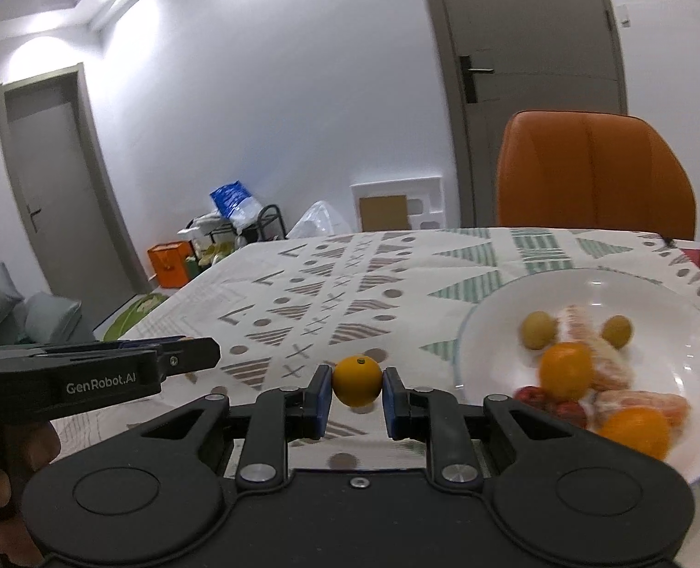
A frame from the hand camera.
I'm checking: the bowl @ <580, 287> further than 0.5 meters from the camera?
nope
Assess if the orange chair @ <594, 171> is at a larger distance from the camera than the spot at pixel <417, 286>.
yep
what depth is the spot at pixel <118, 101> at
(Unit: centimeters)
188.0 centimeters
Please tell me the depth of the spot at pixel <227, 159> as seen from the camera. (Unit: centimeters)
186.6 centimeters
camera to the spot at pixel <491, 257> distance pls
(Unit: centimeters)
35.4 centimeters
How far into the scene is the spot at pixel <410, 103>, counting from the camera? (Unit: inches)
55.6 inches
